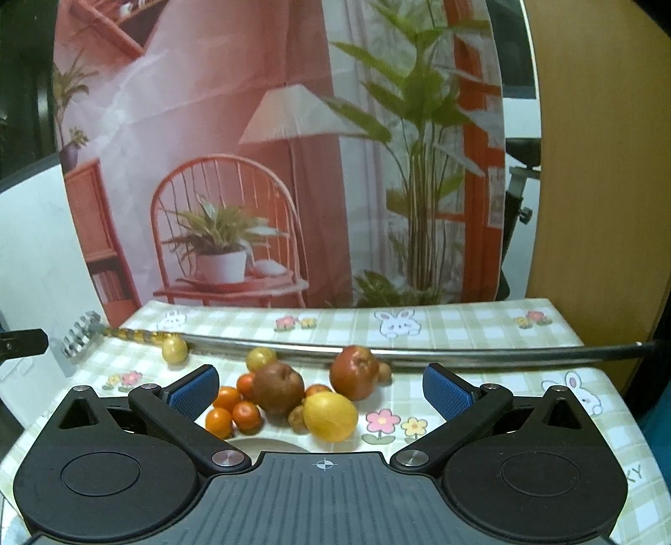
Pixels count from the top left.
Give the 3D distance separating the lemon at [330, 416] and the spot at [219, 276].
62.1cm

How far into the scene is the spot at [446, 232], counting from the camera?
72.6cm

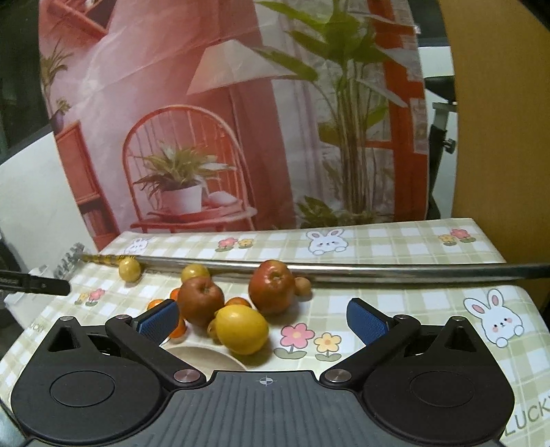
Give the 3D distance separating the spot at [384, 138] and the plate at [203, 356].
64.2cm

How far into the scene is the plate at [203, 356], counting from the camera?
28.2cm

